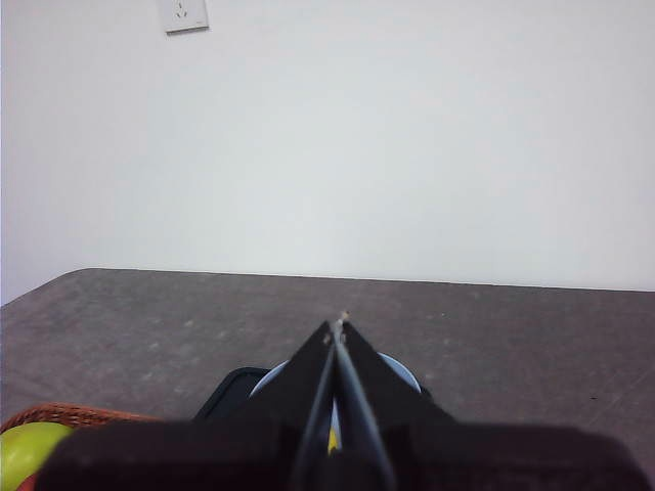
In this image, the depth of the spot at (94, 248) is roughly 40.5 in.
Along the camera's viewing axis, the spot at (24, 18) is 34.7 in out.
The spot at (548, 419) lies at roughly 19.7 in from the camera.
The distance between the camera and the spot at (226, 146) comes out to 34.0 in.
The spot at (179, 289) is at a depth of 35.0 in.
